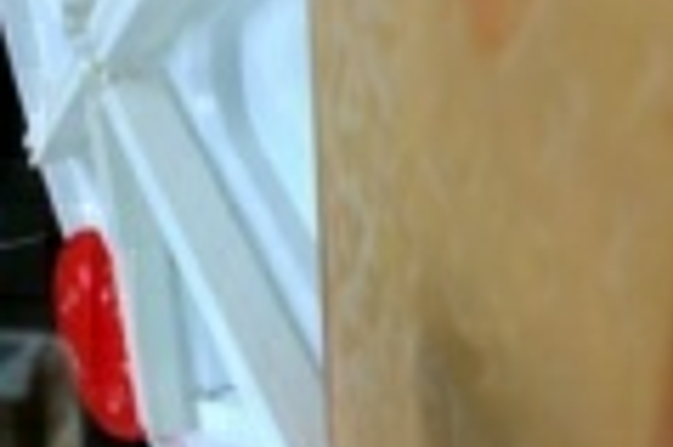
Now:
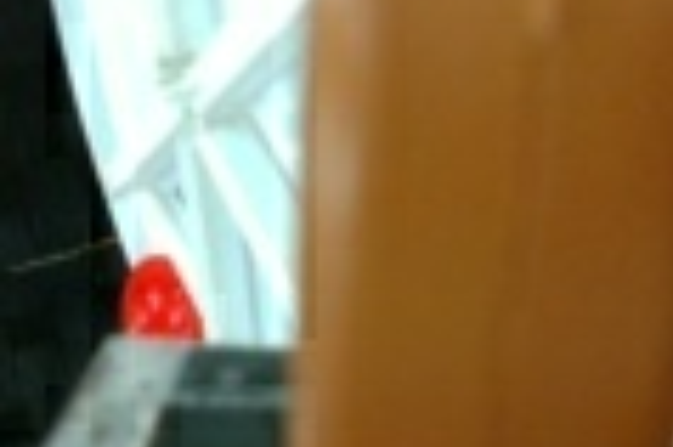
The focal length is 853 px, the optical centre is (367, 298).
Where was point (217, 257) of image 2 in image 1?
[131, 225]
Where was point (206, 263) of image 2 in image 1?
[119, 231]
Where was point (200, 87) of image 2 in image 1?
[101, 34]
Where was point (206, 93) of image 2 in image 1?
[107, 40]
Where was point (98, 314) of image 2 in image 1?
hidden
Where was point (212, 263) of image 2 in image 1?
[125, 231]
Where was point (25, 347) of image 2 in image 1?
out of view
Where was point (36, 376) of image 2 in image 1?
out of view
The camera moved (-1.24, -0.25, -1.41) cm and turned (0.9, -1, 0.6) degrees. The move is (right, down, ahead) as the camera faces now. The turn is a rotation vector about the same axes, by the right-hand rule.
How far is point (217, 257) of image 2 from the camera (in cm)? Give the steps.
Match in image 1: (131, 225)
Lens distortion: small
Without the rotation = (131, 225) rotated by (-0.9, 1, -0.6) degrees = (147, 241)
Parallax in x = 147 - 217 = -70 px
Pixels from centre = 147 - 367 = -220 px
Depth = (focal length * move right - pixels from centre * move ahead) / parallax = (853 * (-1.24) - (-220) * (-1.41)) / (-70) = (-1057.72 - 310.2) / (-70) = -1367.92 / (-70) = 19.5 cm
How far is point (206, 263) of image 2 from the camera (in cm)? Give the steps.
Match in image 1: (119, 231)
Lens distortion: small
Without the rotation = (119, 231) rotated by (-0.9, 1, -0.6) degrees = (135, 247)
Parallax in x = 135 - 206 = -71 px
Pixels from centre = 135 - 367 = -232 px
Depth = (focal length * move right - pixels from centre * move ahead) / parallax = (853 * (-1.24) - (-232) * (-1.41)) / (-71) = (-1057.72 - 327.12) / (-71) = -1384.84 / (-71) = 19.5 cm
